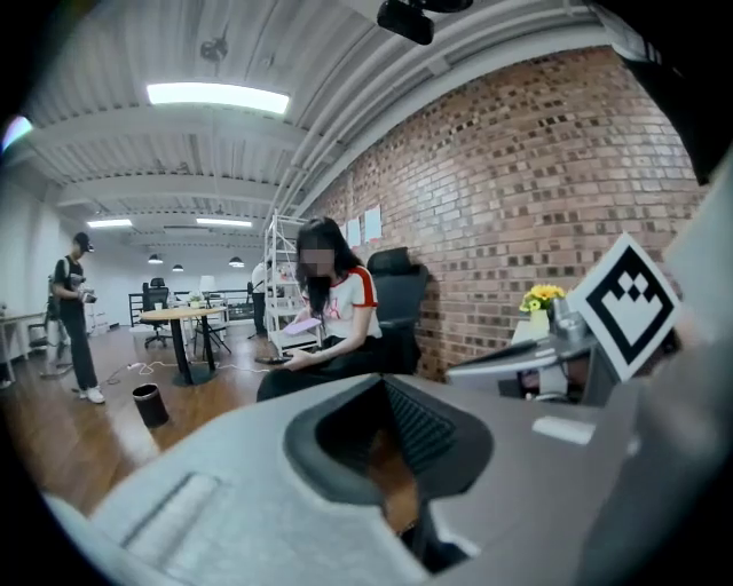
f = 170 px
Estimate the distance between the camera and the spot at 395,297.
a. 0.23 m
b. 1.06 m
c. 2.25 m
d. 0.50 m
b
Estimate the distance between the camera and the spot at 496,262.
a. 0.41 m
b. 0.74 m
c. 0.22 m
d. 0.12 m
b
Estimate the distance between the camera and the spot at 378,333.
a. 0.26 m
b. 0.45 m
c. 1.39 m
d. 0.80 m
d
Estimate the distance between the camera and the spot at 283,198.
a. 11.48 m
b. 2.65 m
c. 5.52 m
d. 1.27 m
b
